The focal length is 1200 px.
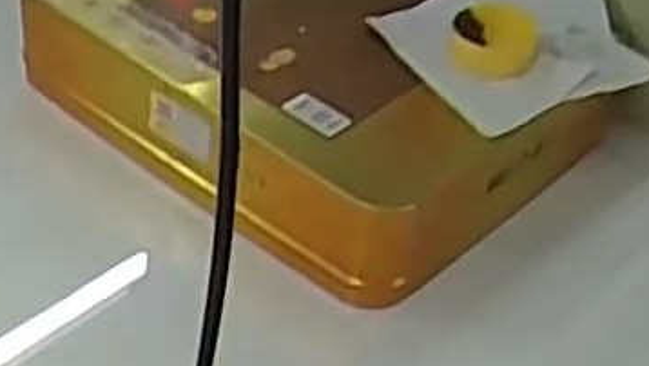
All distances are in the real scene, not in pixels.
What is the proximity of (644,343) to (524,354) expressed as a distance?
49mm

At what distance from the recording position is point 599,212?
23.42 inches

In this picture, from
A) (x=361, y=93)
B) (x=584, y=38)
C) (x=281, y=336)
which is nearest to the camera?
(x=281, y=336)

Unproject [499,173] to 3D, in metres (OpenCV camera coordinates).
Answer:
(0.077, -0.004, 0.542)

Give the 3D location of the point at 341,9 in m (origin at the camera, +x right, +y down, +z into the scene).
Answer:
(0.008, -0.085, 0.598)

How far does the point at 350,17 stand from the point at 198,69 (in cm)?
9.0

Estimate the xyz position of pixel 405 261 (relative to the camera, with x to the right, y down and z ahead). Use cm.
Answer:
(3.4, 3.3, 51.5)

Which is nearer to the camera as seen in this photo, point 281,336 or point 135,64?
point 281,336

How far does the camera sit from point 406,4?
605mm

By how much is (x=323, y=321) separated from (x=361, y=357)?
0.080ft

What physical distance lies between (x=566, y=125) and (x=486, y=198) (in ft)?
0.221

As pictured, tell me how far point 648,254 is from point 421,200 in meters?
0.132

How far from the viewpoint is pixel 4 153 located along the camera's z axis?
0.557 metres

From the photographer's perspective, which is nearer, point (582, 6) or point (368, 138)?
point (368, 138)

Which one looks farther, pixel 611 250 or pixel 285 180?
pixel 611 250

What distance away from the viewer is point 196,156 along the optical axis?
541 mm

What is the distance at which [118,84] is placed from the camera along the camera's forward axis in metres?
0.554

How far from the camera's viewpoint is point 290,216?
51.4cm

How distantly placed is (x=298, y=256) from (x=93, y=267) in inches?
3.49

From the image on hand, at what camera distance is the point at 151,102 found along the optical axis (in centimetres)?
54.5

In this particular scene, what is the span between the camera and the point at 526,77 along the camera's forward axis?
1.844 ft

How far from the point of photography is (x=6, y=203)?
1.753 feet

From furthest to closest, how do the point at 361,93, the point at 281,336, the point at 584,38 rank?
the point at 584,38 > the point at 361,93 > the point at 281,336
